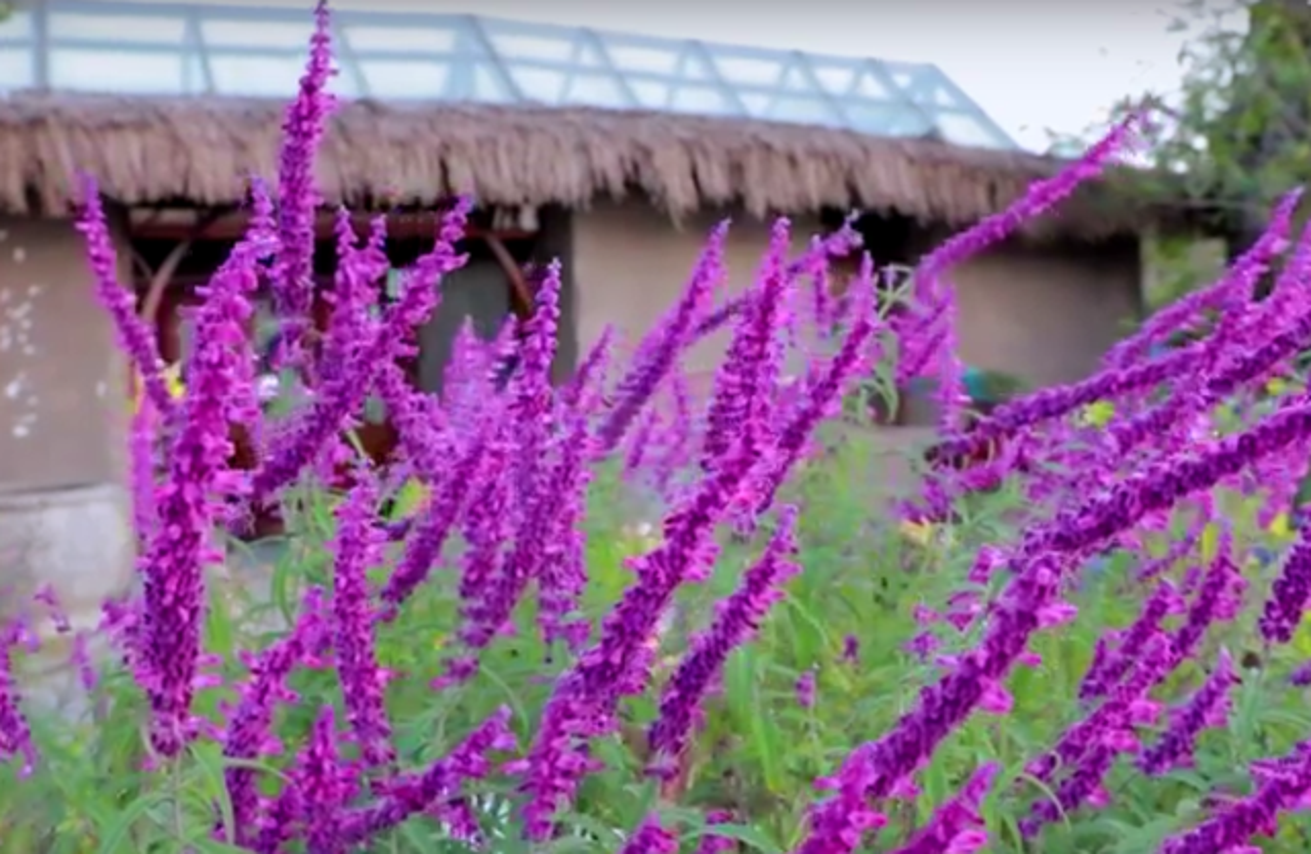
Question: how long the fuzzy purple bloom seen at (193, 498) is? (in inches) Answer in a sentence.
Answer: In real life, the fuzzy purple bloom seen at (193, 498) is about 9.4 inches long.

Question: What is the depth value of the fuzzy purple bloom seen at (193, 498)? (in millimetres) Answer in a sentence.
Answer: Along the camera's viewing axis, the fuzzy purple bloom seen at (193, 498) is 1219 millimetres out.

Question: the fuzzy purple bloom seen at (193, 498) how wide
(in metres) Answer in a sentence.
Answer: The physical width of the fuzzy purple bloom seen at (193, 498) comes out to 0.033 metres.

